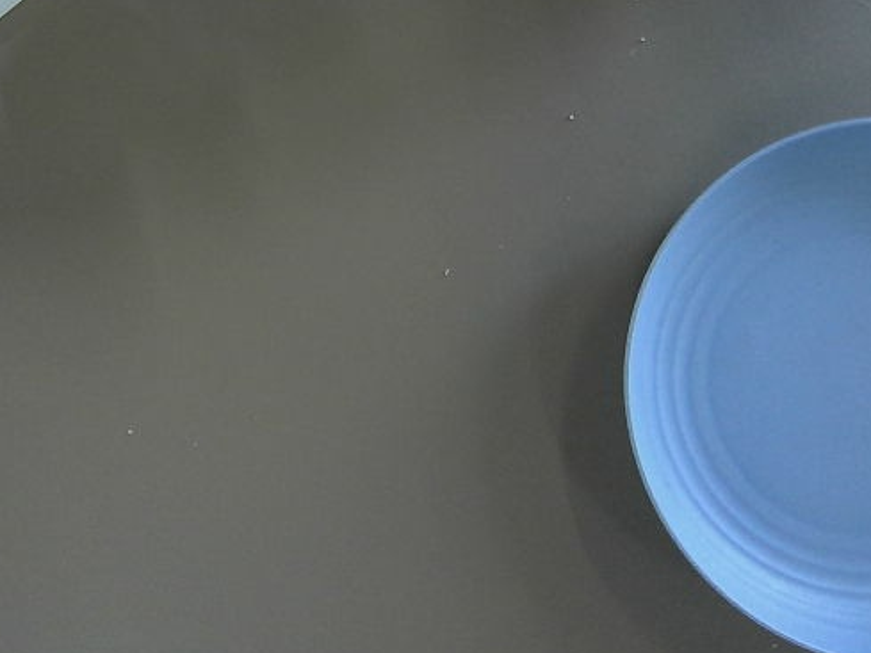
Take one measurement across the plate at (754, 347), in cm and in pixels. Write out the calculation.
Physical size ≈ 19.3 cm
Edge pixels: (754, 155), (754, 618)
Size in the image = 618 − 155 = 463 px
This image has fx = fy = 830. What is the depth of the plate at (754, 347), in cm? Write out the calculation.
Distance from the camera = focal length × physical size ÷ size in the image = 830 × 19.3 ÷ 463 = 34.6 cm
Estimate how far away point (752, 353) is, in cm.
36.7
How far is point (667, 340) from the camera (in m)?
0.362
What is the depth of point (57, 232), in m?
0.392
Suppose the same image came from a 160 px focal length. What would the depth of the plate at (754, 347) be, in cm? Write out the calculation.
Distance from the camera = focal length × physical size ÷ size in the image = 160 × 19.3 ÷ 463 = 6.7 cm
